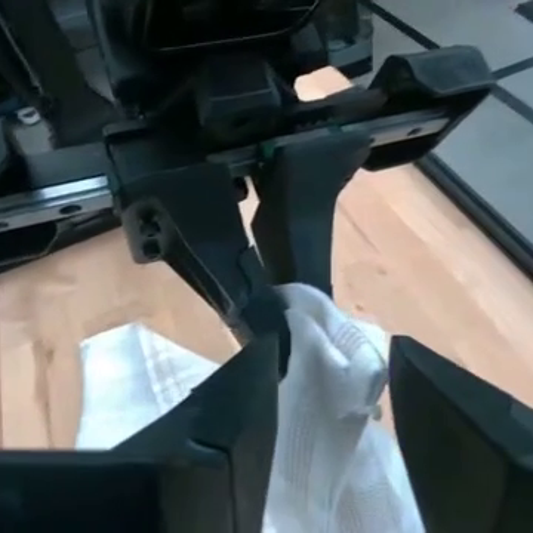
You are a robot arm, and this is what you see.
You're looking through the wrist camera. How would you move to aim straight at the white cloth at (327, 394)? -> left 0 cm, down 2 cm
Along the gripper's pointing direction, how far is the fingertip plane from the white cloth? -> 1 cm
